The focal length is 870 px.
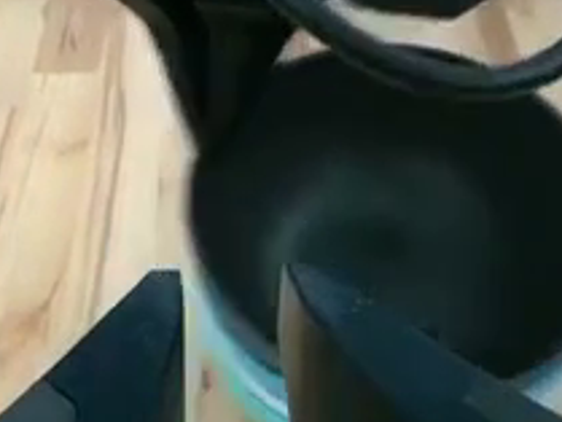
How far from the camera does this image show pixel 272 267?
35.0cm

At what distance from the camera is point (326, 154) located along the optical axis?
0.359 m

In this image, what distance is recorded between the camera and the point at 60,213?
47.0 cm

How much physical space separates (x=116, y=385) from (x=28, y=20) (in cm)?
54.6

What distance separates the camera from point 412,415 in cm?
7.1

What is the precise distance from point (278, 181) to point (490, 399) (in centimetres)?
28.3

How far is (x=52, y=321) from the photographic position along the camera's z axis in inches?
16.84

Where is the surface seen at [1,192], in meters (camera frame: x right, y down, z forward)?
(-0.159, -0.011, 0.478)

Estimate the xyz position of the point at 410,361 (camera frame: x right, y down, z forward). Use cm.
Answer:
(1.1, 1.3, 8.1)

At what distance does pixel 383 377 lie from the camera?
0.253 feet

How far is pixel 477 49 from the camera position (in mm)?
568

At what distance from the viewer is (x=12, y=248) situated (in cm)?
45.4

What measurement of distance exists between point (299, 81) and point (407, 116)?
0.047 m

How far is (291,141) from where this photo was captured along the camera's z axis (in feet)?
1.155

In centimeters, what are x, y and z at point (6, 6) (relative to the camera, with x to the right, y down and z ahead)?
(-19.2, -14.3, 58.2)
